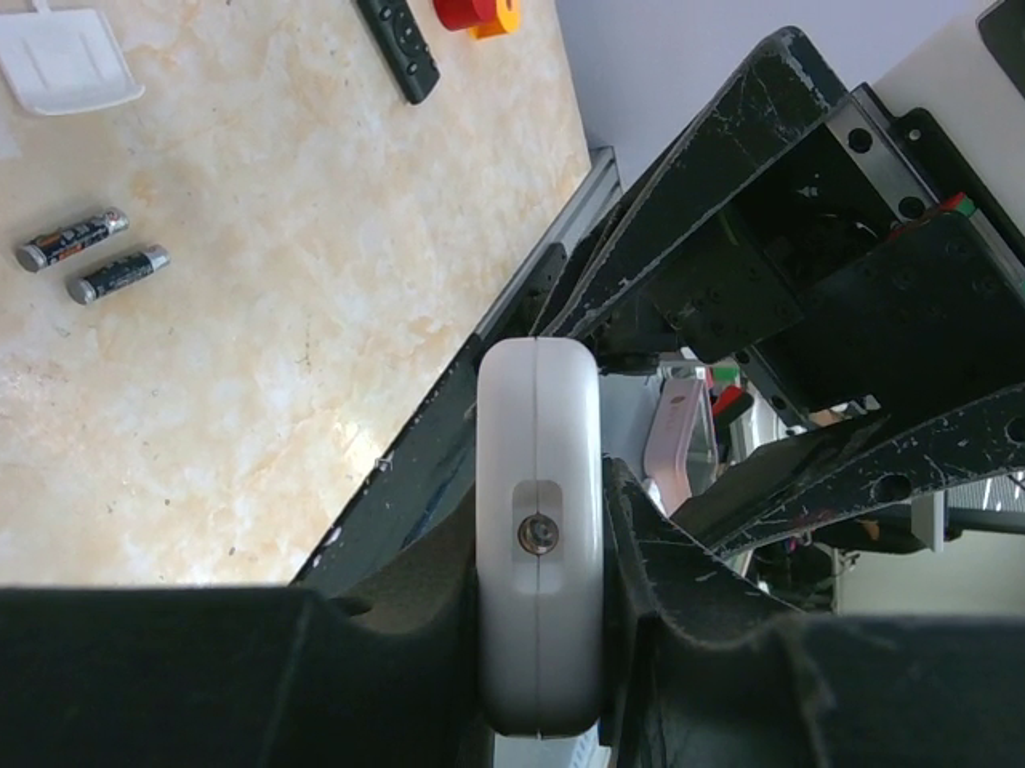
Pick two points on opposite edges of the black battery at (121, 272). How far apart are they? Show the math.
Real span: about 4.2 cm
Opposite edges: (72, 295), (166, 252)
Span in pixels = sqrt((166 - 72)^2 + (295 - 252)^2) = 103 px
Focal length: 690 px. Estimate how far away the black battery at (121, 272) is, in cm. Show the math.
Depth = focal length * real span / span in pixels = 690 * 4.2 / 103 = 28.1 cm
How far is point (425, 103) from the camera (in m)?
0.488
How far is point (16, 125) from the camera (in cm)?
25.3
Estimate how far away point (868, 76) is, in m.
0.686
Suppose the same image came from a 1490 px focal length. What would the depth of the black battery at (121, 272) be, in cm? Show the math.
Depth = focal length * real span / span in pixels = 1490 * 4.2 / 103 = 60.8 cm
